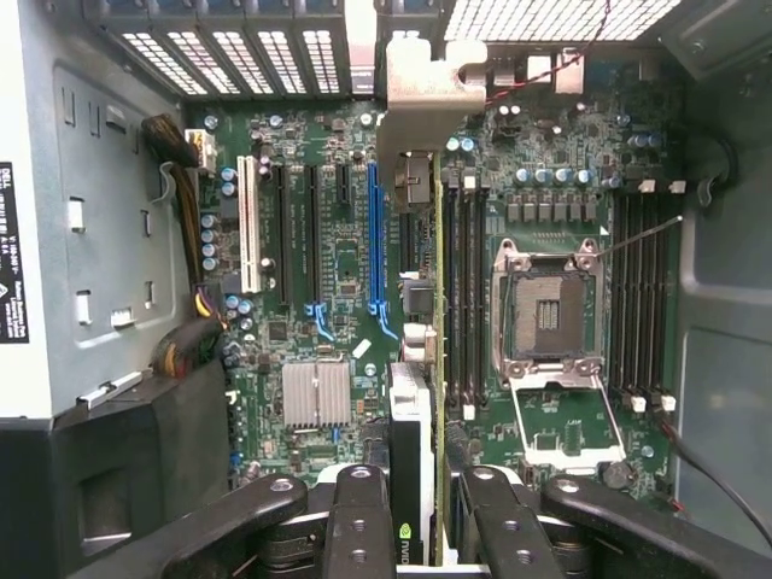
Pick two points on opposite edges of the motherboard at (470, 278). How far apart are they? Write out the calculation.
Physical size ≈ 31.6 cm
Edges: (208, 275), (675, 281)
Apparent size = √((675 − 208)² + (281 − 275)²) = 467 px
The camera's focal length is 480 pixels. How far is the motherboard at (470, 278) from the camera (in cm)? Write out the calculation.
Depth = focal length × physical size ÷ apparent size = 480 × 31.6 ÷ 467 = 32.5 cm
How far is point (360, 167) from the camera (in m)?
0.311
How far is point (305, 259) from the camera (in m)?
0.315
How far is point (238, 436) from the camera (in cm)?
32.5
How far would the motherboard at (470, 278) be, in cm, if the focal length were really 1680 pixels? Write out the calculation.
Depth = focal length × physical size ÷ apparent size = 1680 × 31.6 ÷ 467 = 113.7 cm
